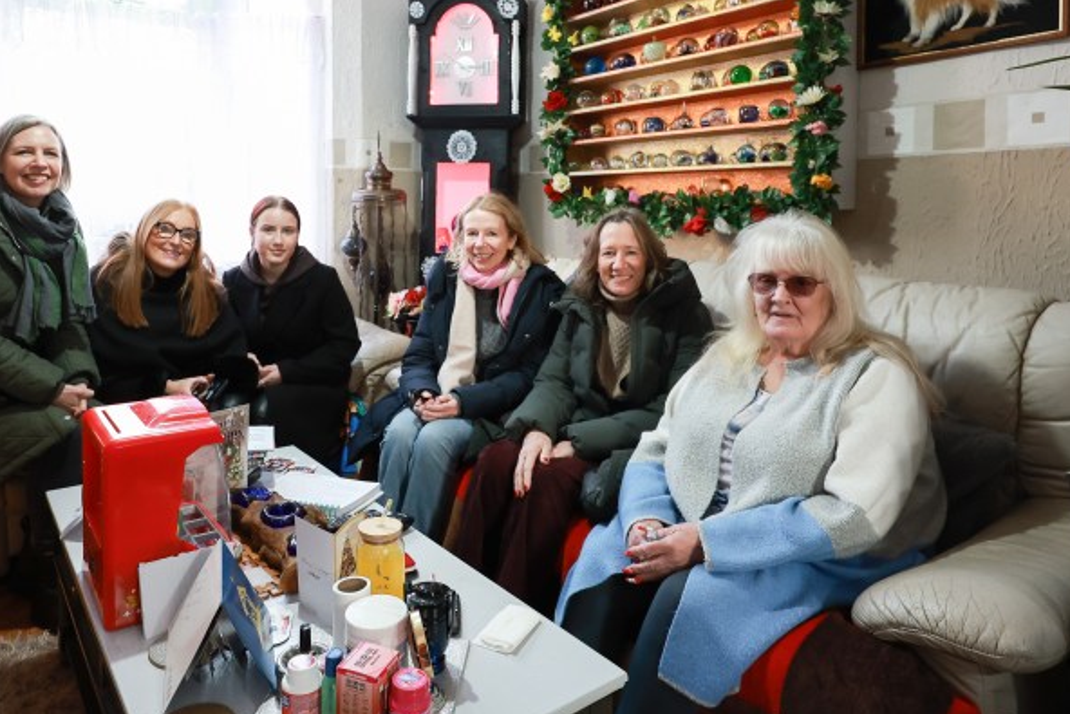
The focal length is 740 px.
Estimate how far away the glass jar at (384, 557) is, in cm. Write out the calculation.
Edge pixels: (382, 515), (382, 594)
Actual size ≈ 12.4 cm
Size in the image = 594 - 515 = 79 px
Depth = focal length · actual size / size in the image = 740 · 12.4 / 79 = 116.2 cm
